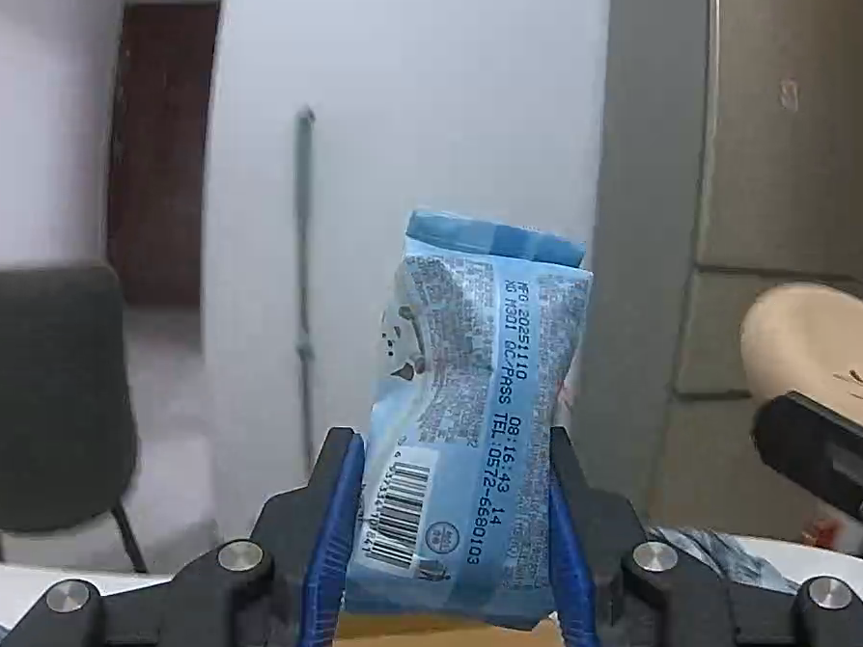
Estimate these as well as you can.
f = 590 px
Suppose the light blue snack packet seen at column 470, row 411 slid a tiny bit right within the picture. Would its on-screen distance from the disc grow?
No.

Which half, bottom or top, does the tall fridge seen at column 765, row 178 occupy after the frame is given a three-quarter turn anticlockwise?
Bottom.

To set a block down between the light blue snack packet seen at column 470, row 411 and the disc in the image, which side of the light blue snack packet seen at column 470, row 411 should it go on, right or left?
Right.

